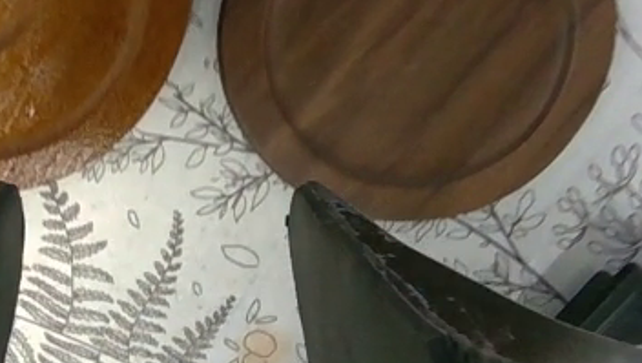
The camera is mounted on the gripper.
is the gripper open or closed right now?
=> The gripper is open, with a gap between its two fingers.
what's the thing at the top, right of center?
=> It's a round dark brown wooden plate or board with a grooved ring.
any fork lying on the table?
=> No, there's no fork in view.
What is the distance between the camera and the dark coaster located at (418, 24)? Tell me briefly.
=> The camera is separated from the dark coaster located at (418, 24) by 7.4 inches.
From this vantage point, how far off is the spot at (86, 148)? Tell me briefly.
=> The z-distance from the camera to the spot at (86, 148) is 7.2 inches.
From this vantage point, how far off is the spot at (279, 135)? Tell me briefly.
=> In this image, the depth of the spot at (279, 135) is roughly 7.6 inches.
